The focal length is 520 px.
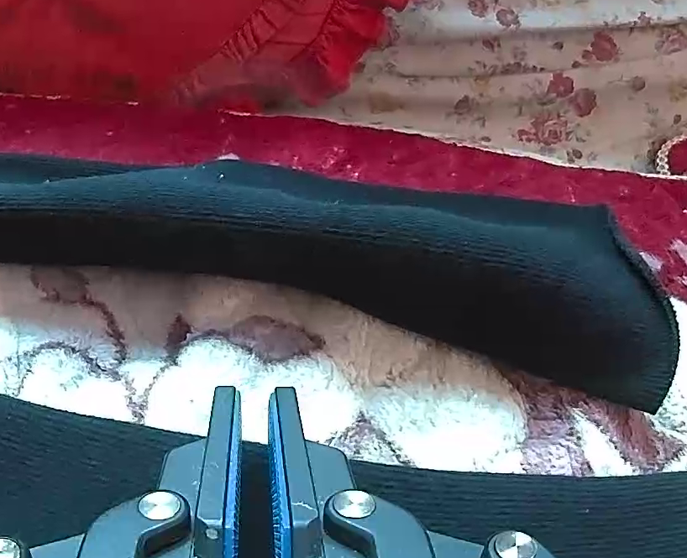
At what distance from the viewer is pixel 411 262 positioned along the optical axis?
160mm

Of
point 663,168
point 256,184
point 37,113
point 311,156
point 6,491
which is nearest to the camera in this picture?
point 6,491

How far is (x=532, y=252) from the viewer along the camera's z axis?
0.519 feet

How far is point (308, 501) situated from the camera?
84mm

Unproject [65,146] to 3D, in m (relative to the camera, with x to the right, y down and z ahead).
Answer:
(-0.156, -0.077, 0.259)

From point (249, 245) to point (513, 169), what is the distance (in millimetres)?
177

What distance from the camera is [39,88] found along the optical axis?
0.317 m

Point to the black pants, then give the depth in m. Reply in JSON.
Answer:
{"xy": [209, 231], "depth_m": 0.164}

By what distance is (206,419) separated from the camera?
0.472 ft

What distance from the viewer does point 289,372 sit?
15.9 centimetres

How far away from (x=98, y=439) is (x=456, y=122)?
0.353 metres

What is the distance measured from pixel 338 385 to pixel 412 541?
8.6cm

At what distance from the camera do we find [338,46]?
34.2 cm

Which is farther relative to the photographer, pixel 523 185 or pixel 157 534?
pixel 523 185

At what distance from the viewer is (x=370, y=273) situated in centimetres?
16.6

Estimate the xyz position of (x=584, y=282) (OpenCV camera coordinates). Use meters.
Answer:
(0.078, 0.001, 0.155)

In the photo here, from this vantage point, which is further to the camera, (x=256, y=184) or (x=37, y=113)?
(x=37, y=113)

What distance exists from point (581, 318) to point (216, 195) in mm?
126
